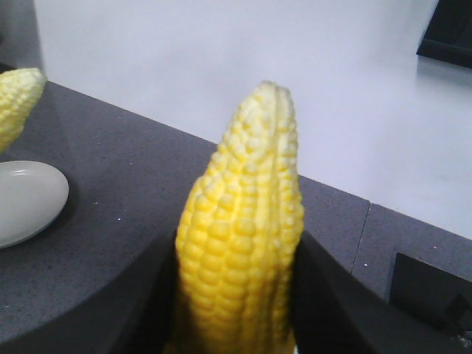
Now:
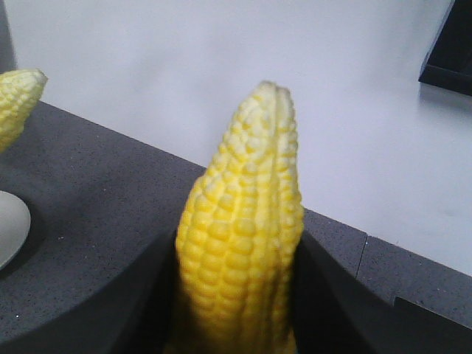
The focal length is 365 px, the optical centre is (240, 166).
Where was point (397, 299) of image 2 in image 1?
[397, 254]
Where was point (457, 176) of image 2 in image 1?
[451, 143]
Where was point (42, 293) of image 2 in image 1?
[82, 247]
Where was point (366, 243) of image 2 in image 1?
[369, 209]
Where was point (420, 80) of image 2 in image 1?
[417, 53]
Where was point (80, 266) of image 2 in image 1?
[114, 226]
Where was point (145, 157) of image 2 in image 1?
[165, 136]
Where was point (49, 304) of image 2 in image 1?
[90, 256]
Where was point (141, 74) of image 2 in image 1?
[162, 58]
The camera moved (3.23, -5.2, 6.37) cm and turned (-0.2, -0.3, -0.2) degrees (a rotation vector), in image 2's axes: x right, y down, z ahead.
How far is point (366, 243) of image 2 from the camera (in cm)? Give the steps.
In image 1: (369, 209)
Lens distortion: small
Corrected for the turn = (369, 209) rotated by (0.2, 0.3, 0.2) degrees = (371, 208)
Disparity in y = 208 - 243 = -35 px
Pixels from centre = 208 - 166 = 42 px
Depth = (focal length * move down - pixels from centre * move ahead) / disparity = (365 * (-5.2) - 42 * 6.37) / (-35) = (-1898 - 267.54) / (-35) = -2165.54 / (-35) = 61.9 cm
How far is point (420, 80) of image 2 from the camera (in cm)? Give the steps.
In image 1: (417, 53)
Lens distortion: small
Corrected for the turn = (417, 53) rotated by (0.2, 0.3, 0.2) degrees = (420, 52)
Disparity in y = 52 - 80 = -28 px
Pixels from centre = 52 - 166 = -114 px
Depth = (focal length * move down - pixels from centre * move ahead) / disparity = (365 * (-5.2) - (-114) * 6.37) / (-28) = (-1898 - (-726.18)) / (-28) = -1171.82 / (-28) = 41.9 cm
